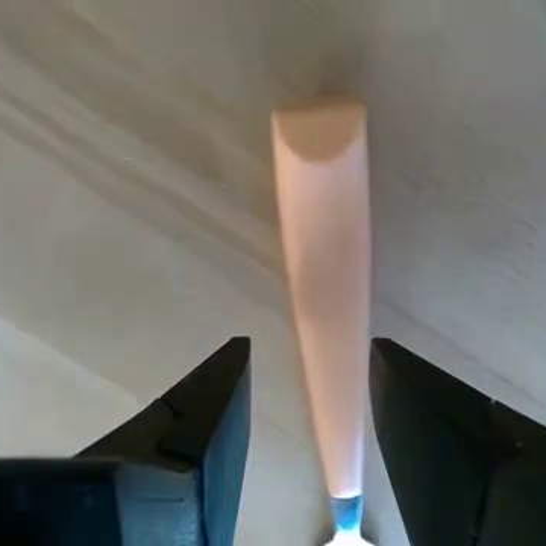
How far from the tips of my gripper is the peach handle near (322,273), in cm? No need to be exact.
2 cm
